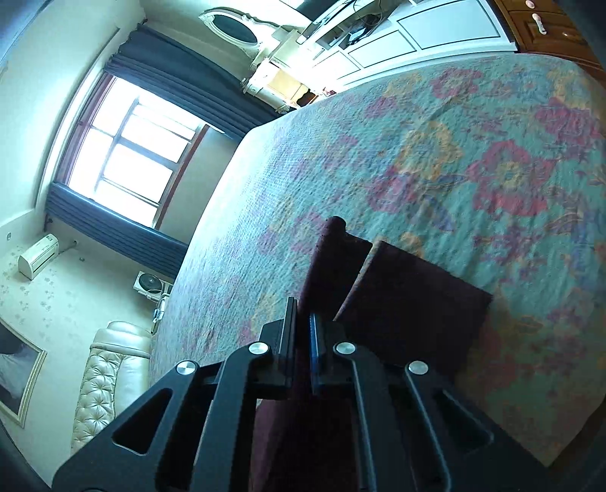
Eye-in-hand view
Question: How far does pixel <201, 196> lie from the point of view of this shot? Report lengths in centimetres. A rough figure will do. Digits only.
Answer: 302

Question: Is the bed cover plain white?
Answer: No, it's blue-green with a pink and yellow floral pattern.

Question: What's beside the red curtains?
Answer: The curtains are actually dark blue, and they hang on either side of a bright window.

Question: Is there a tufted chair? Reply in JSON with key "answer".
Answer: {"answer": "yes"}

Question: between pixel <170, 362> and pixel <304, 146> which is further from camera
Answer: pixel <170, 362>

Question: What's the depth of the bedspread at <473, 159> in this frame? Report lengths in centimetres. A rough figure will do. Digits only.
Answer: 17

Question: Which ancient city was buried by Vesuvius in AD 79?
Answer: Pompeii

